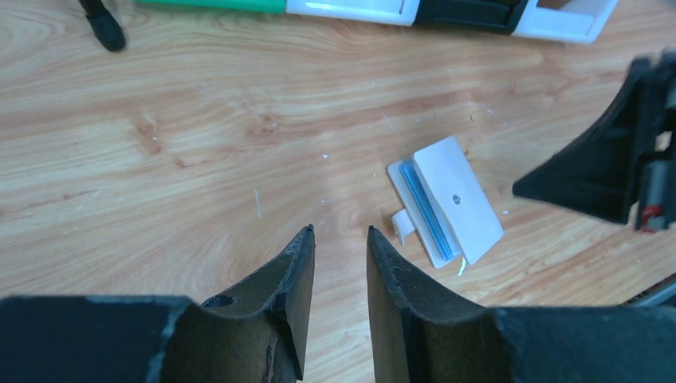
<question>I need to know which is nearer the camera, point (192, 48) or point (127, 261).</question>
<answer>point (127, 261)</answer>
<question>I need to know which is nearer the camera, point (349, 337) or point (325, 54).</question>
<answer>point (349, 337)</answer>
<question>Determine whether point (332, 120) is positioned at a distance of less than 74 cm from the camera. Yes or no?</question>
<answer>yes</answer>
<question>Can you tell how far point (315, 84) is from the camera, in cm?</question>
<answer>about 31.1 cm</answer>
<question>How far away from the viewer does point (128, 18) sit, in cm?</question>
<answer>about 27.2 cm</answer>
<question>Kindly provide the distance between point (332, 120) and point (315, 84). I need it in cm.</question>
<answer>about 3.6 cm</answer>
<question>Let me check the distance from point (349, 337) to point (192, 48). I need it in cm.</question>
<answer>about 27.0 cm</answer>
